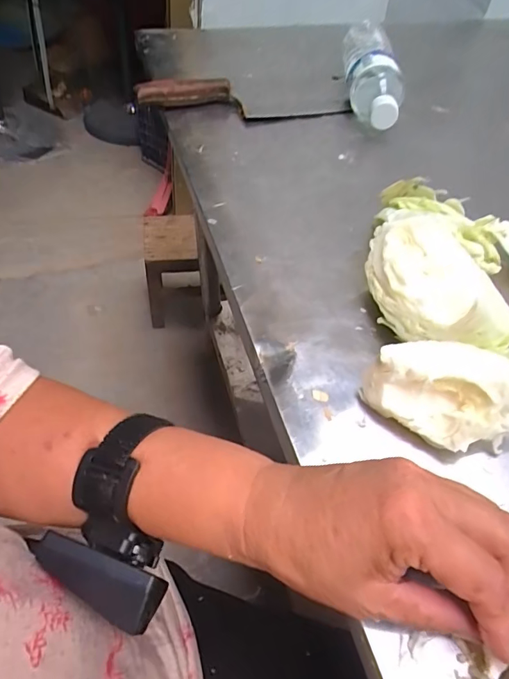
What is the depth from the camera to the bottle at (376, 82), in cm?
60.7
